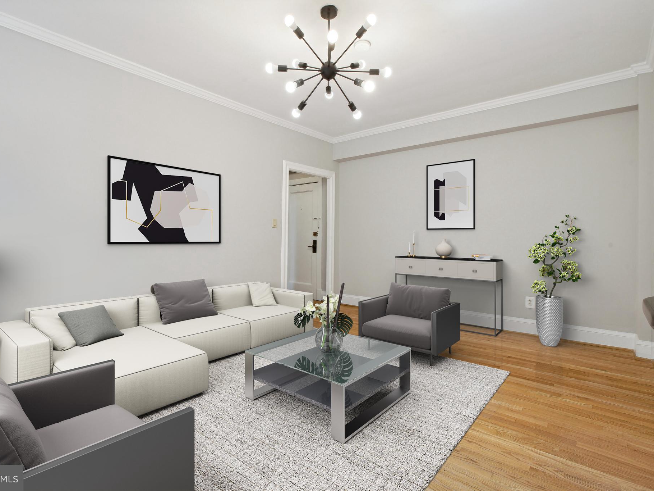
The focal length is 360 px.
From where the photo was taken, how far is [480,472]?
6.02 feet

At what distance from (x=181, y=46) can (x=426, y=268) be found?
377cm

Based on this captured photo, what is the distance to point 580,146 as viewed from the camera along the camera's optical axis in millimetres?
4127

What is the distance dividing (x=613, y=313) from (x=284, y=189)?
13.7 feet

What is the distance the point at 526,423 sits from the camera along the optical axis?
2336 mm

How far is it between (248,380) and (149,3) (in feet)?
9.29

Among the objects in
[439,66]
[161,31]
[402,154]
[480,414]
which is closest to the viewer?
[480,414]

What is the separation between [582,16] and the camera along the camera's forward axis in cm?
276

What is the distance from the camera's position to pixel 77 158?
3.09 metres

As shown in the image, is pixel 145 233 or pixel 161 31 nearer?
pixel 161 31

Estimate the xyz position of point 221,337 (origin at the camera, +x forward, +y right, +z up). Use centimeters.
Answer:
(324, -98, -85)

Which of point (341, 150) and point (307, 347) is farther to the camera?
point (341, 150)

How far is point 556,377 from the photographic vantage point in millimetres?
3103

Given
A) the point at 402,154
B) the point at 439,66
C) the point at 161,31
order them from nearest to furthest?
1. the point at 161,31
2. the point at 439,66
3. the point at 402,154

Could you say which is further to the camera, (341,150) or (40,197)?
(341,150)

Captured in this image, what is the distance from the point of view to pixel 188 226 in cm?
392

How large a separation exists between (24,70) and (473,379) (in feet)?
14.7

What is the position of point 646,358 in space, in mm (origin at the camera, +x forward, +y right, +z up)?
(3595, 3096, -1101)

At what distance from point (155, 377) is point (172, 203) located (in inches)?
81.2

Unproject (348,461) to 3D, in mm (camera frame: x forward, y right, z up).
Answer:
(1884, 109, -1142)

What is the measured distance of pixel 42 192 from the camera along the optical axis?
289 cm

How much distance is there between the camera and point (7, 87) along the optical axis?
270cm

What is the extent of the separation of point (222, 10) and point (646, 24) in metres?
3.28
